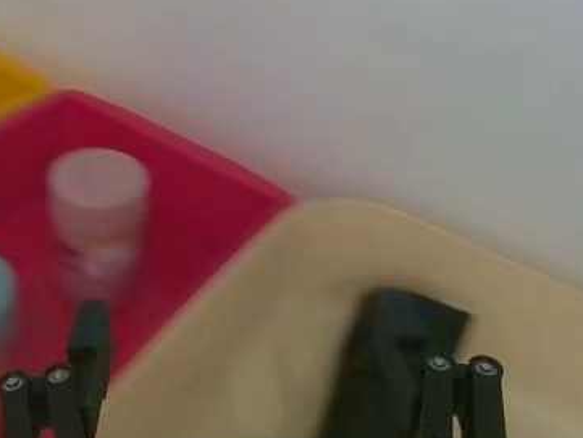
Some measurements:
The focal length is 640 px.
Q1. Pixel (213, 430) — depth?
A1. 309 millimetres

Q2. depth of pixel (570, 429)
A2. 343 millimetres

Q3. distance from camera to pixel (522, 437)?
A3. 335 millimetres

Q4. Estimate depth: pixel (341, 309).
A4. 369 millimetres

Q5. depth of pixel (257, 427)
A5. 312 millimetres

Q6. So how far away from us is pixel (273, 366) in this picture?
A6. 338 millimetres

